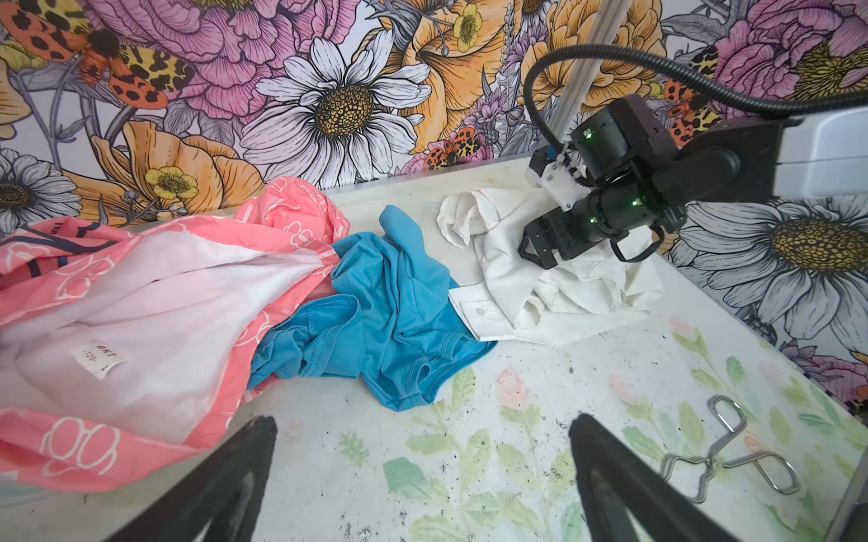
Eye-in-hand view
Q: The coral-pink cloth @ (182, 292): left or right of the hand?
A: The lateral correction needed for the coral-pink cloth @ (182, 292) is to the left.
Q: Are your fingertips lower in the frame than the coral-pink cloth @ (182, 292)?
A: Yes.
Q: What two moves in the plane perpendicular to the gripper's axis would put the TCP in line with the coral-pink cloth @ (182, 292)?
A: The alignment correction needed for the coral-pink cloth @ (182, 292) in the gripper's frame is 209 mm left and 56 mm down.
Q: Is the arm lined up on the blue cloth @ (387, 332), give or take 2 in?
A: No
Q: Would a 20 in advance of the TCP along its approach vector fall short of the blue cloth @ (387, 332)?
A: No
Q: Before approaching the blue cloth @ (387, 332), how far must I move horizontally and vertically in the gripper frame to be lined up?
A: In the end effector's frame, pointing the fingers straight at the blue cloth @ (387, 332) calls for a shift of 38 mm left and 136 mm down.
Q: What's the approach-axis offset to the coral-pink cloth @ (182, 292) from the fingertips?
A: Along the tool axis, the coral-pink cloth @ (182, 292) sits beyond the tool tip by 169 mm.
